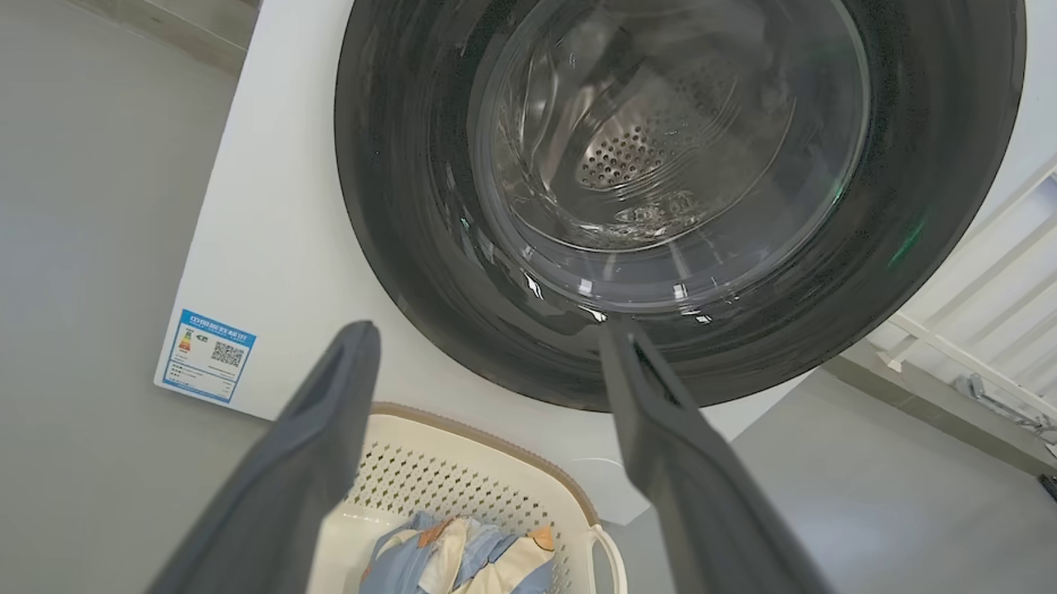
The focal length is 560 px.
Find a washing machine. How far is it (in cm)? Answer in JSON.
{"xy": [645, 70], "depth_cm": 43.0}
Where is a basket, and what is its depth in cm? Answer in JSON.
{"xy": [444, 469], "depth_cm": 56.5}
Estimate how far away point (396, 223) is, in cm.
41.5
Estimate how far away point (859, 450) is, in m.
1.31
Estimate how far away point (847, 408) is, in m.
1.47
